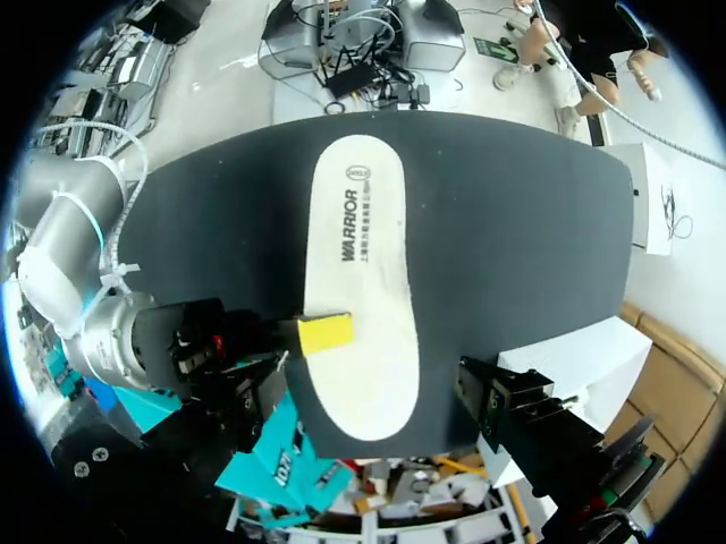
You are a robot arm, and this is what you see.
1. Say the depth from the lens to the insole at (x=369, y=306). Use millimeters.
It's 167 mm away.
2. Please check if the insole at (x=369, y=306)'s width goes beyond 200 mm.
no
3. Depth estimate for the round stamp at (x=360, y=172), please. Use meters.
Roughly 0.159 m.
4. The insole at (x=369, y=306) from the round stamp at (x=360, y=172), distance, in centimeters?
Roughly 9.5 cm in a straight line.
